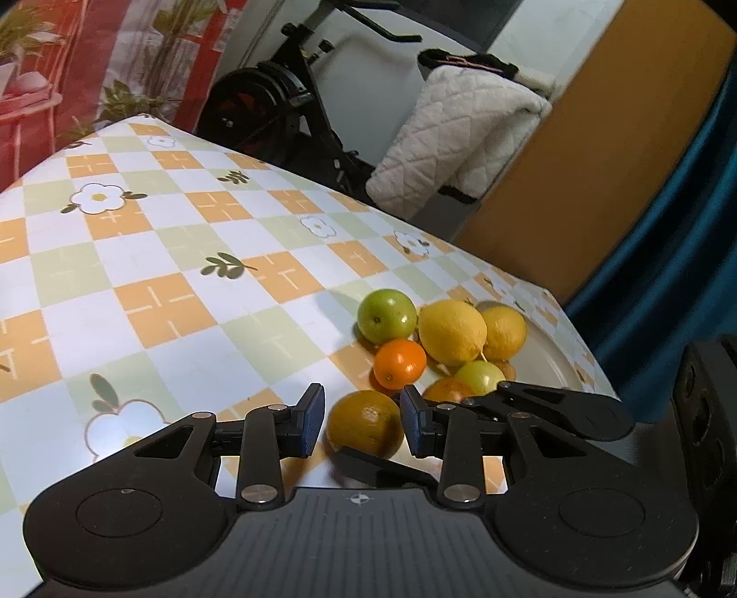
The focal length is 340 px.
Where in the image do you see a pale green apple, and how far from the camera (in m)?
(482, 375), 0.253 m

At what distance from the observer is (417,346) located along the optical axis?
246mm

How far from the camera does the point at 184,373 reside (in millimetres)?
176

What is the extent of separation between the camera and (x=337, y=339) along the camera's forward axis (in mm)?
262

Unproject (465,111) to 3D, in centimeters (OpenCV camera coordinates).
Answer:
(25.6, -49.1, 71.5)

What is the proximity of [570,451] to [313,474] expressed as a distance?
0.140 m

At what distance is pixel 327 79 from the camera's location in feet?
3.831

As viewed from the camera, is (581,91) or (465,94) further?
(465,94)

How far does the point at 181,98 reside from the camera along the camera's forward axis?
2.436 feet

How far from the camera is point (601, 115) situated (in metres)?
0.507

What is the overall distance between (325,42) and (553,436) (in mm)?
1215

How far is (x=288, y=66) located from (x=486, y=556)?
4.221 ft

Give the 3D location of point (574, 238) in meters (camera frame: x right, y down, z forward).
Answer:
(0.481, -0.166, 0.659)

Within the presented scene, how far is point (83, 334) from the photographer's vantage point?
15.1 cm

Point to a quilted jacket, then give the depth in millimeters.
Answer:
(456, 143), 751 millimeters

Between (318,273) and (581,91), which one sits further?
(581,91)

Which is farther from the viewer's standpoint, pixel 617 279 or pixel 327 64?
pixel 327 64

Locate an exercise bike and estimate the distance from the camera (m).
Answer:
[286, 106], 0.976 m

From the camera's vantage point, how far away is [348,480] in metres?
0.178

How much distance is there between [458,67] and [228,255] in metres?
0.901
